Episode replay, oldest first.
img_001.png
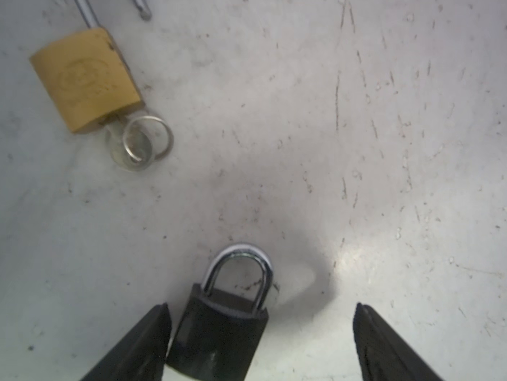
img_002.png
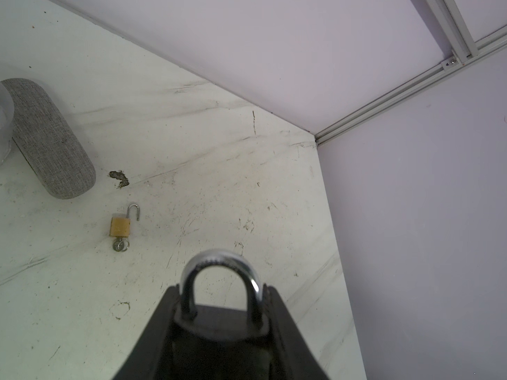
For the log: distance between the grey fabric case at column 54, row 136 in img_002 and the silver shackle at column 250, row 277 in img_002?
32.1 centimetres

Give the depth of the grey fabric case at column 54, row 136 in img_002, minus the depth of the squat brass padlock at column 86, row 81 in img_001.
22.0 centimetres

